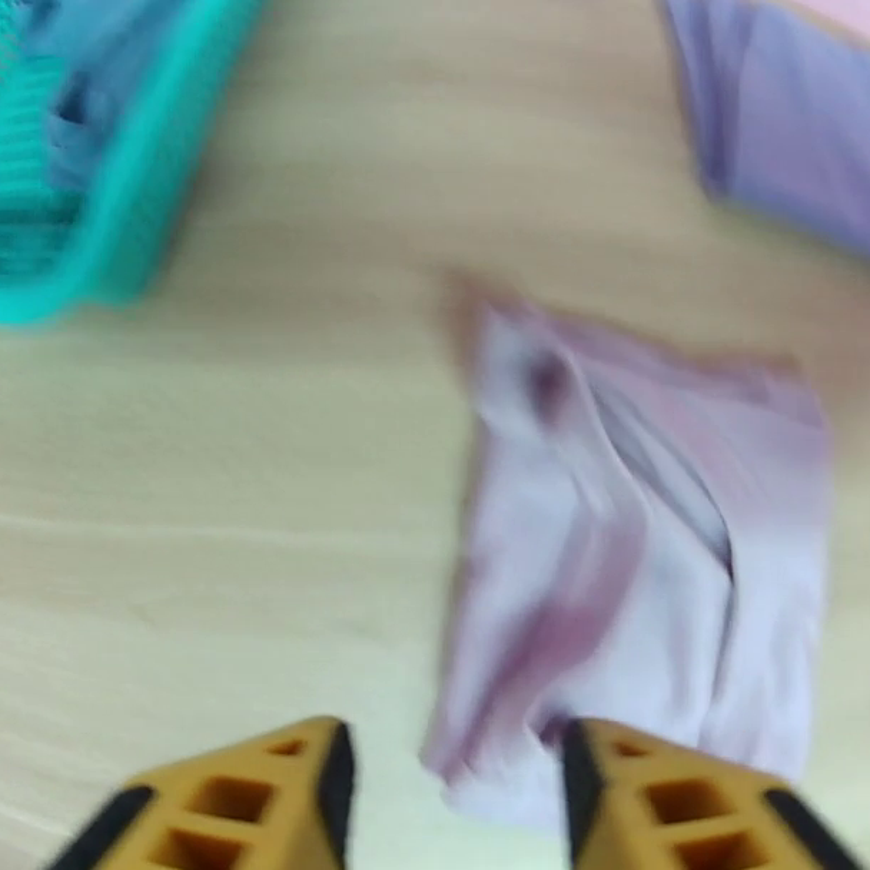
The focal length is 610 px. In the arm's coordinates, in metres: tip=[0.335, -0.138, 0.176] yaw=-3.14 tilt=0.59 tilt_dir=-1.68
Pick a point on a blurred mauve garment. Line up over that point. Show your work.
Blurred mauve garment: at (653, 530)
Going straight down, the gripper lands at: (424, 598)
Error right in the image ~ 0.103 m
Error up in the image ~ 0.029 m
Image right, in the arm's axes = (cos(yaw), sin(yaw)) = (cos(-3.14), sin(-3.14)) = (-1.000, -0.002)
Image up, in the arm's axes = (-sin(yaw), cos(yaw)) = (0.002, -1.000)
Move = error right * image right + error up * image up = 0.103 * (-1.000, -0.002) + 0.029 * (0.002, -1.000) = (-0.103, -0.029) m
Goal = tip + move = (0.335, -0.138) + (-0.103, -0.029) = (0.232, -0.167) m
Length of the move = sqrt((-0.103)**2 + (-0.029)**2) = 0.107 m
Lined up already (within 0.02 m)? 0.107 >= 0.02, so no
